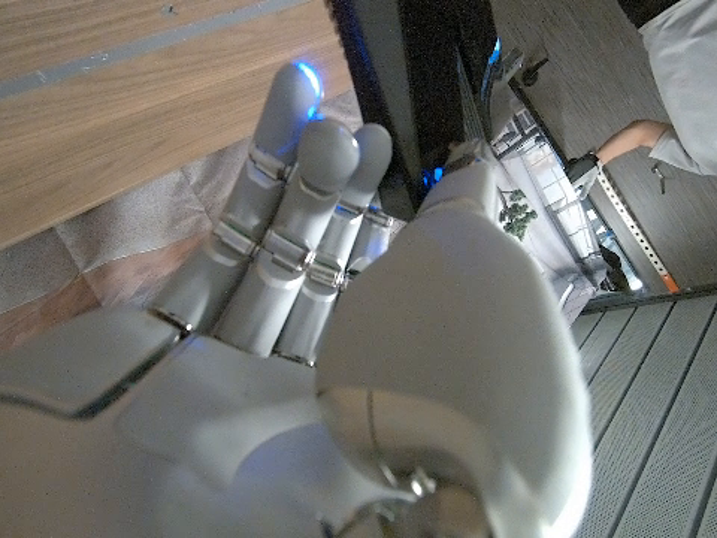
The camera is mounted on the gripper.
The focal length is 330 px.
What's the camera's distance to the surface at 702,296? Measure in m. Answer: Looks like 1.895 m.
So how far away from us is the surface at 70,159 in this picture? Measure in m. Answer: I'd say 0.446 m.
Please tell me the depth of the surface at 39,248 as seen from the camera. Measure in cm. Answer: Depth: 51.8 cm.
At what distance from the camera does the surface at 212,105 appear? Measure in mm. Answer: Maybe 541 mm.
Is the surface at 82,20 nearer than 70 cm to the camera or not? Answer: Yes.
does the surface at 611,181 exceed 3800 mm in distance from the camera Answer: No.
